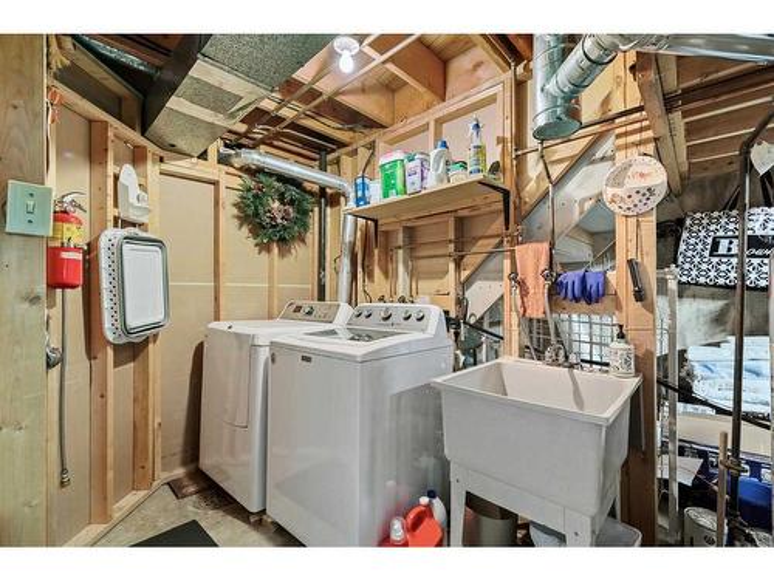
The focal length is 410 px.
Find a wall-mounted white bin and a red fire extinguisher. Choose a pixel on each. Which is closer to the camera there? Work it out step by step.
Wall-mounted white bin: pixel (132, 285), depth ≈ 183.0 cm
Red fire extinguisher: pixel (65, 245), depth ≈ 149.3 cm
Depths: 149.3 < 183.0
Closer to the camera: red fire extinguisher
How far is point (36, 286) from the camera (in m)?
1.231
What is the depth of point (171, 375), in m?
2.206
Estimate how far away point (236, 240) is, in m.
2.460
